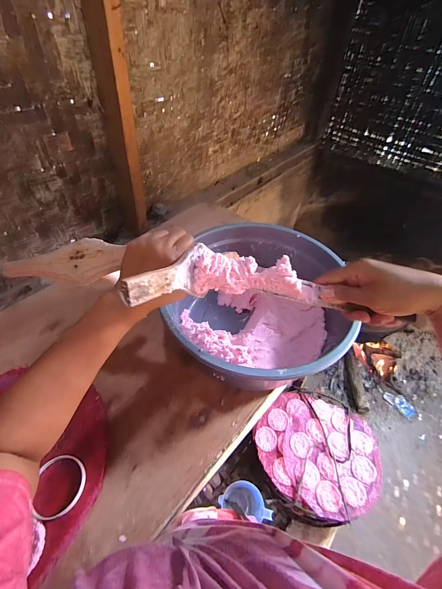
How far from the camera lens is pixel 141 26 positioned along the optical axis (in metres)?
0.745

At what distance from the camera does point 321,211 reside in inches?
80.37

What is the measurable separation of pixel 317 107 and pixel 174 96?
3.890ft

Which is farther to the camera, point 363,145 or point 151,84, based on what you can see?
point 363,145

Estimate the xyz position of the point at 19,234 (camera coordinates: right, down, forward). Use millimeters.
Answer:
(-610, -182, 831)

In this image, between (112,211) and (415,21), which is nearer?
(112,211)

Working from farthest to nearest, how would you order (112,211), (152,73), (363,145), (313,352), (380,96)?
(363,145), (380,96), (112,211), (152,73), (313,352)

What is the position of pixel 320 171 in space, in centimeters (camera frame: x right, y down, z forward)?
(68.8, -84.8, 189.6)

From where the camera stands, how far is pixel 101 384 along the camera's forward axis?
60.0 centimetres

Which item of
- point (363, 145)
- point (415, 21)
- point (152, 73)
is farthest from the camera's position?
point (363, 145)

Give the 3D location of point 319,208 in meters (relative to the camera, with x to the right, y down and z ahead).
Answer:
(0.728, -0.636, 2.032)

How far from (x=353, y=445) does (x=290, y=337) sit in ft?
2.235

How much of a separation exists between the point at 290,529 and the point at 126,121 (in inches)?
54.38

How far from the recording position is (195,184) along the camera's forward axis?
1281 millimetres

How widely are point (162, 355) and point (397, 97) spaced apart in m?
1.823

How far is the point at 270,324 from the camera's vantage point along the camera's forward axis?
25.41 inches

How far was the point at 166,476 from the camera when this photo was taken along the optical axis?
50.1 centimetres

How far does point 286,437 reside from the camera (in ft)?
3.316

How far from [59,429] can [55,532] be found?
0.256m

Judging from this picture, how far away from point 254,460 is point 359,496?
0.359 m

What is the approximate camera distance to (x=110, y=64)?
0.666 metres

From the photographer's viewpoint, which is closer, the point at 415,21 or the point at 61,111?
the point at 61,111

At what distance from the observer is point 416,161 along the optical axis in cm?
158.4
